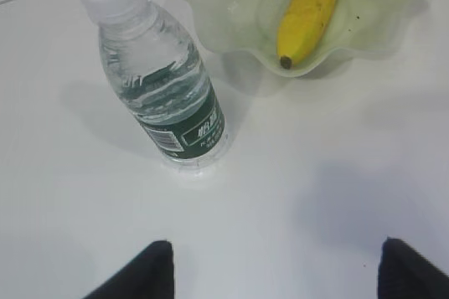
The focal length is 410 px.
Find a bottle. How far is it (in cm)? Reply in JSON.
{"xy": [162, 81], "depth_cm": 24.4}
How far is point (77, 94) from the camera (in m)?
0.393
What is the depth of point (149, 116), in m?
0.267
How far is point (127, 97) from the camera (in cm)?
25.2
